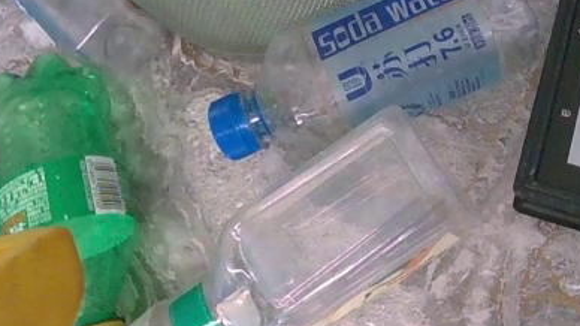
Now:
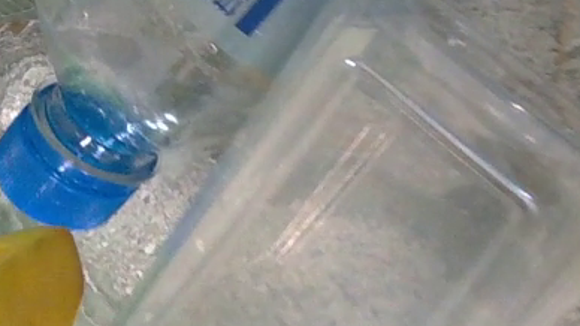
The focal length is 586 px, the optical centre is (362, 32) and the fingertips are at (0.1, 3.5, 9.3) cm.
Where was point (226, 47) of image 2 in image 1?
[338, 102]
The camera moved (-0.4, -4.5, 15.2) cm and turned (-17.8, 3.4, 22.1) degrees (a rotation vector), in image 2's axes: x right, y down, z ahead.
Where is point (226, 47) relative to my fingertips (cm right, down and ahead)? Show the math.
Same point in image 1: (338, 102)
Lens distortion: small
With the camera's turn undone = (338, 102) rotated by (17.8, -3.4, -22.1) degrees = (297, -67)
Disparity in y = -67 − 47 = -114 px
Pixels from centre = -67 − 32 = -99 px
Depth = (focal length × move down − pixels from centre × move ahead) ÷ disparity = (586 × (-4.5) − (-99) × 15.2) ÷ (-114) = (-2637 − (-1504.8)) ÷ (-114) = -1132.2 ÷ (-114) = 9.9 cm
Right of the camera = (x − centre x) × depth ÷ focal length = (226 − 362) × 9.9 ÷ 586 = -2.3 cm
Down from the camera = (y − centre y) × depth ÷ focal length = (47 − 32) × 9.9 ÷ 586 = 0.3 cm
From the fingertips = (right, down, depth) − fingertips = (-2.3, 0.3, 9.9) − (0.1, 3.5, 9.3) = (-2.4, -3.2, 0.6) cm
Between the fingers? no
